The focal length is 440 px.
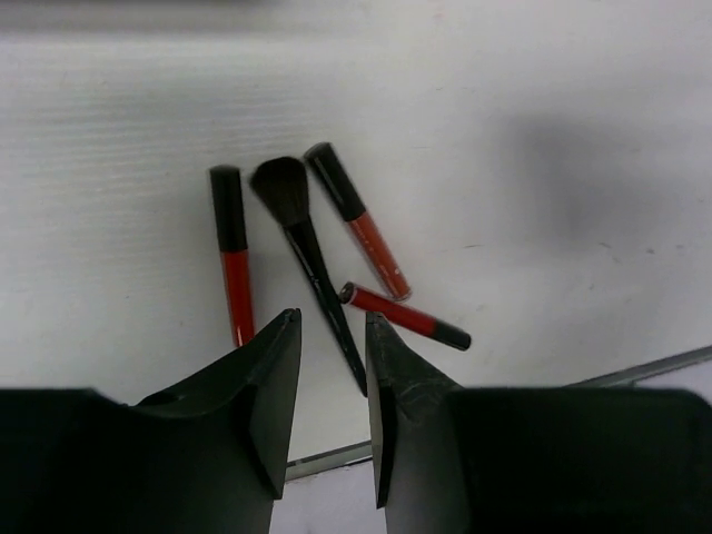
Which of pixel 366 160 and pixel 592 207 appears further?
pixel 592 207

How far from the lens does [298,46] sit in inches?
7.14

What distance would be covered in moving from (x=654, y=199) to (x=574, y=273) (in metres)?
0.074

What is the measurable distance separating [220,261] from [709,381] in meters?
0.534

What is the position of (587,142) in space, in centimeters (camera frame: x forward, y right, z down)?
(25.9, 14.4, -7.7)

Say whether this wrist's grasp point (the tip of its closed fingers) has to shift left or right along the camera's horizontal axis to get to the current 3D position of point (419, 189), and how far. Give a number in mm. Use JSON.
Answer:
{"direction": "right", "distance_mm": 44}

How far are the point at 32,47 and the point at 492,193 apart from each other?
222mm

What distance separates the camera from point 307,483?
32.3 cm

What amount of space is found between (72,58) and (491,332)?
28.4 centimetres

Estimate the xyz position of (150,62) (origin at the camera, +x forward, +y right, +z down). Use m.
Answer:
(0.167, -0.076, -0.080)

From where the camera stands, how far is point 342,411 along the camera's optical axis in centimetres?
30.2

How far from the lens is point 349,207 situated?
0.709ft

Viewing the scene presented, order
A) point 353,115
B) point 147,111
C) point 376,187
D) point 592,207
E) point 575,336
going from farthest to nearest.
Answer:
point 575,336, point 592,207, point 376,187, point 353,115, point 147,111

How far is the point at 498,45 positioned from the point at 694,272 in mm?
292

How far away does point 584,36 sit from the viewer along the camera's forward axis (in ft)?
0.733

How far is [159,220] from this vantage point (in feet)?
0.647

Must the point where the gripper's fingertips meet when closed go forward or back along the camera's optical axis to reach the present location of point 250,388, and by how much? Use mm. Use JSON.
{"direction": "back", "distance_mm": 68}

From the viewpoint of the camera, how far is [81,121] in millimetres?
169

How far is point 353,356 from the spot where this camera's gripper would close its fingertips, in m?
0.130

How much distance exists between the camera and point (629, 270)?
1.096ft

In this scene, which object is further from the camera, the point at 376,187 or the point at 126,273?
the point at 376,187

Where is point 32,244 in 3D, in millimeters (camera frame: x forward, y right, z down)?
(184, -134, -12)

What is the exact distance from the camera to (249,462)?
0.254 ft

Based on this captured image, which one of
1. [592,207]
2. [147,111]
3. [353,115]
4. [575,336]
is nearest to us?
[147,111]

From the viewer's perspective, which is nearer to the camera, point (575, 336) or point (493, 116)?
point (493, 116)

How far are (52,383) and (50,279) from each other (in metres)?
0.061

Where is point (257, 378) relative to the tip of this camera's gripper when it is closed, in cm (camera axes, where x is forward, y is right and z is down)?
(-6.2, -1.3, 0.5)
